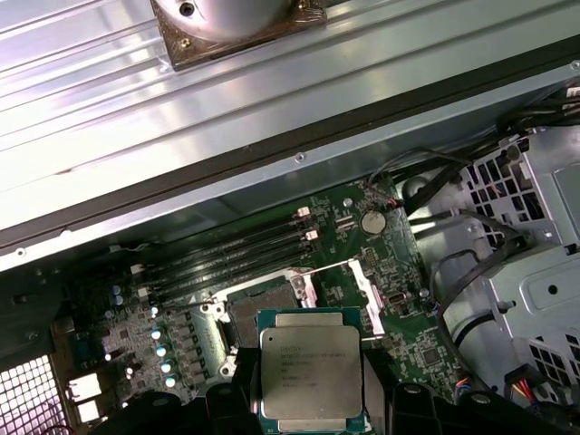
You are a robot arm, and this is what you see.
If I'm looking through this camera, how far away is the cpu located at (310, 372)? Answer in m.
Around 0.151 metres.
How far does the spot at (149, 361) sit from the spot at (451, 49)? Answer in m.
I'd say 0.393 metres.
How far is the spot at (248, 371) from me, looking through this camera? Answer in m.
I'd say 0.131 metres.
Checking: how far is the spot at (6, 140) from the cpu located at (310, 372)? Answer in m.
Estimated: 0.365 metres.
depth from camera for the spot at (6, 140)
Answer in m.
Around 0.339 metres.
